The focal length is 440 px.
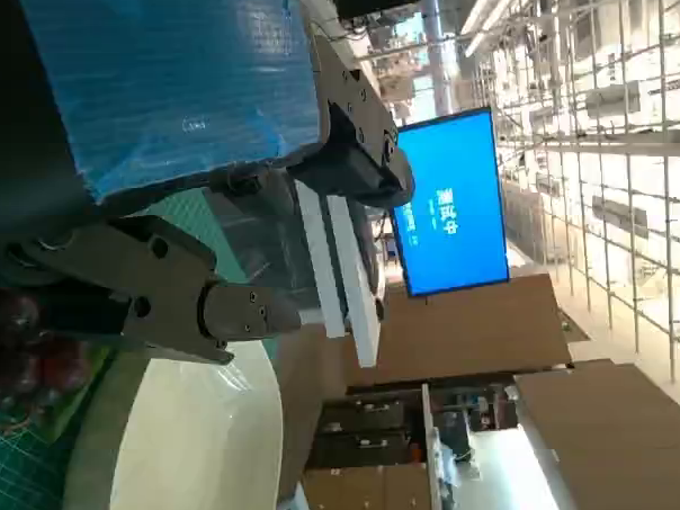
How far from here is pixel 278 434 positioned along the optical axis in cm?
45.5

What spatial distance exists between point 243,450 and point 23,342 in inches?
11.86

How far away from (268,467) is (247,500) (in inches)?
1.35

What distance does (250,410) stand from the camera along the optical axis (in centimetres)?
46.2

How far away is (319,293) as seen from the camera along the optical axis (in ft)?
5.082

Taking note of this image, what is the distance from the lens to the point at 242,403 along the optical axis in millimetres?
462

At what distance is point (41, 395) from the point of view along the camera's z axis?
207 millimetres

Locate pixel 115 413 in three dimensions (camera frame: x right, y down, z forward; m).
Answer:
(-0.138, 0.098, 0.268)

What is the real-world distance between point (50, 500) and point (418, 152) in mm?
1231

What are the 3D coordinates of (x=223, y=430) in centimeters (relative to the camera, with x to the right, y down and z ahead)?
(-12.0, 18.1, 45.1)

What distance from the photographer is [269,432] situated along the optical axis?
45.6cm

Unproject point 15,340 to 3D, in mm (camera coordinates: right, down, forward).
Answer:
(-146, 39, 195)

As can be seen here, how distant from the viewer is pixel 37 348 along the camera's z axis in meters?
0.204

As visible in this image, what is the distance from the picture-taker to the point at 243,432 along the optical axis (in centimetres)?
45.6

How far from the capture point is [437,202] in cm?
137.5

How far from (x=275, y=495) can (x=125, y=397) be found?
0.220 meters
